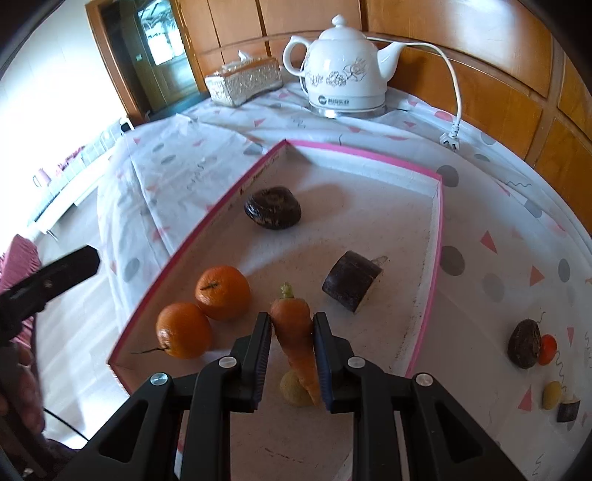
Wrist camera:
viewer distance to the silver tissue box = 419 mm
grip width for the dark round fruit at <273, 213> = 45 mm
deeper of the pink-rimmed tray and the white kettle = The white kettle
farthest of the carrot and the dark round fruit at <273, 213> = The dark round fruit
